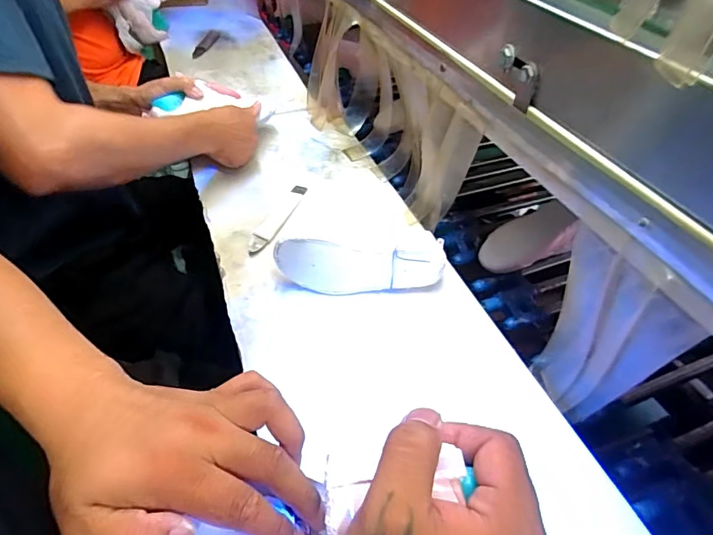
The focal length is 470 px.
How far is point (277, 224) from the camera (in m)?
0.68
